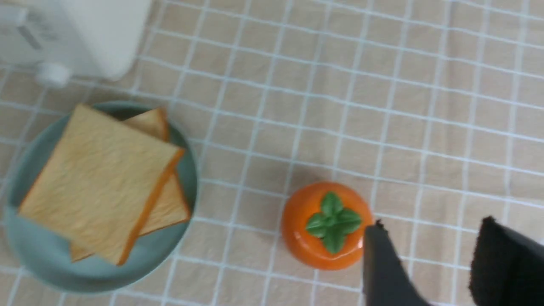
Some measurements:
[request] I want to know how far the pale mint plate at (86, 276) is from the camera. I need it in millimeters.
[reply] It's 376 mm away.
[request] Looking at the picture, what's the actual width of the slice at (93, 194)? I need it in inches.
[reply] It measures about 4.5 in.
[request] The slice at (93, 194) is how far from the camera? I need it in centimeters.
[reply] Estimated at 36.6 cm.
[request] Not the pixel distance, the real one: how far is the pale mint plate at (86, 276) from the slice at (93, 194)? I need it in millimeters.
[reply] The distance is about 82 mm.
